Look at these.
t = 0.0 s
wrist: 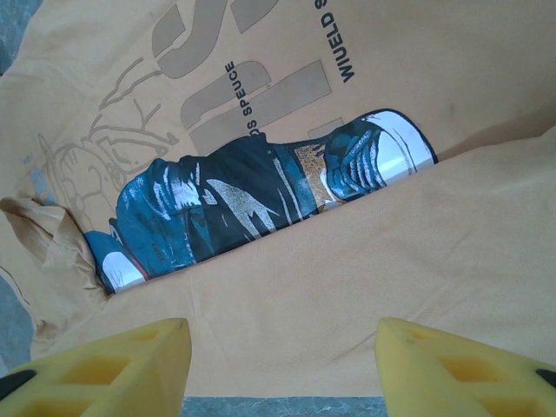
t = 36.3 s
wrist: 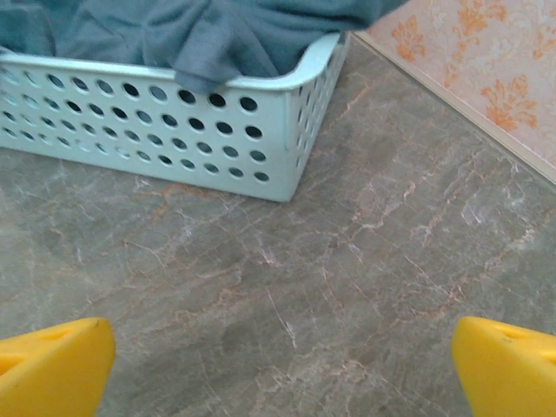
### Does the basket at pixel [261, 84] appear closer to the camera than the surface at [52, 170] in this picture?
yep

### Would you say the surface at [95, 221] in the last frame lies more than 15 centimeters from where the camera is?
yep

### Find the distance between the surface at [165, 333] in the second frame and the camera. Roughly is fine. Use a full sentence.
The camera is separated from the surface at [165, 333] in the second frame by 16 centimeters.

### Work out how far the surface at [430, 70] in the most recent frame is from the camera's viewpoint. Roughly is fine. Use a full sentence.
The distance from the camera to the surface at [430, 70] in the most recent frame comes out to 36 centimeters.

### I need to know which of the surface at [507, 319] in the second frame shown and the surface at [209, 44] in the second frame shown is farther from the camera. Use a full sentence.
Out of the surface at [507, 319] in the second frame shown and the surface at [209, 44] in the second frame shown, the one further from the camera is the surface at [507, 319] in the second frame shown.

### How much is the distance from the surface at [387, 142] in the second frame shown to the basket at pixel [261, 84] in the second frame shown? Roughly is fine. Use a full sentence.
A string stretched from the surface at [387, 142] in the second frame shown to the basket at pixel [261, 84] in the second frame shown would measure 13 centimeters.

